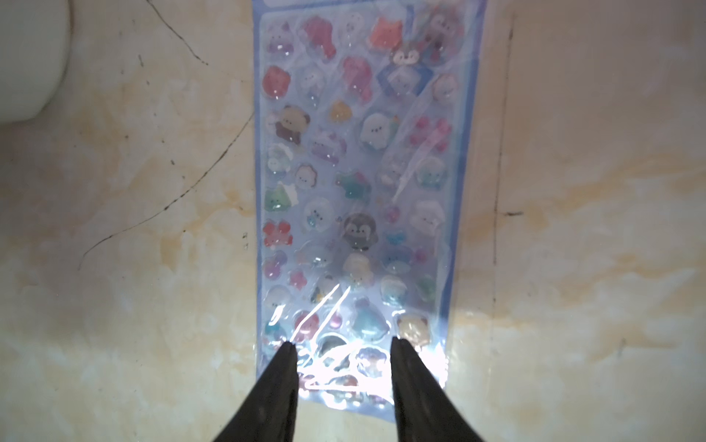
- Give me the range from the camera to point (x=133, y=267). Tell me briefly.
- Depth: 6.2 inches.
- How far does the blue sticker sheet at (x=363, y=173) lie from the point of view of this shot? Tell me briefly.
- Roughly 4.4 inches from the viewpoint.
- How much distance separates the camera from the tabletop at (x=573, y=230)? Tell me briefly.
- About 3.7 inches.
- How much distance separates the camera from point (x=423, y=115)? Tell me briefly.
- Depth: 4.0 inches.
- Which one is deeper in the image, point (x=489, y=323) or point (x=119, y=341)? Answer in a sentence.
- That's point (x=119, y=341).
- depth from camera for point (x=173, y=413)
Answer in a sentence.
- Its depth is about 6.6 inches.
- Depth reading at point (x=208, y=27)? Tell me briefly.
- Roughly 4.7 inches.
- Find the real distance, not the image one, between the blue sticker sheet at (x=363, y=173) and the tabletop at (x=573, y=230). Answer in a sentence.
- I get 3.3 inches.
